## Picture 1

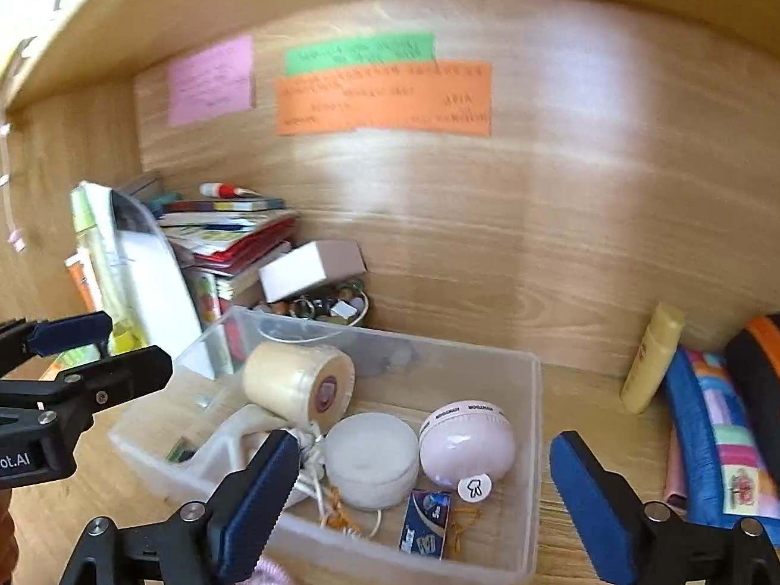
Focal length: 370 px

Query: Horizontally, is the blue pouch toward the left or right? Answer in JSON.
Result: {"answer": "right"}
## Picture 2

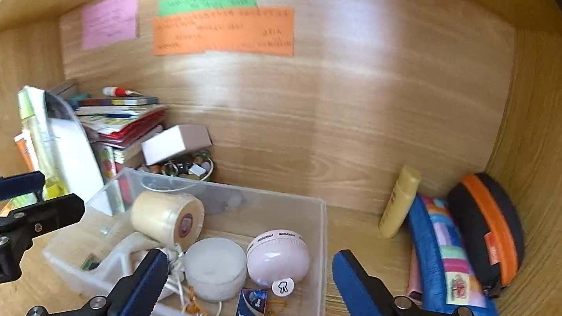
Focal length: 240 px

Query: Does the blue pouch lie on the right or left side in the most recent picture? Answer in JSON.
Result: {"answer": "right"}
